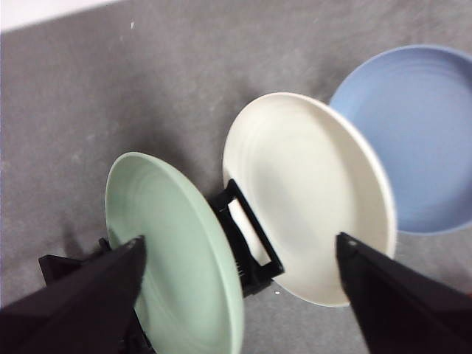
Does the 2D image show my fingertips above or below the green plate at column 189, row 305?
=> Above
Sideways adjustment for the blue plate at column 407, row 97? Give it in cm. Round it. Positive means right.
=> +18
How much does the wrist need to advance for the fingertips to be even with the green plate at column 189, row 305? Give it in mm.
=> 120
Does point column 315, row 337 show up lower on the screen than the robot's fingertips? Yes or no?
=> Yes
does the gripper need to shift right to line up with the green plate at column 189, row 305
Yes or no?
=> No
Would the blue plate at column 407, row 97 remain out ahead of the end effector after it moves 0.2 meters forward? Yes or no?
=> Yes
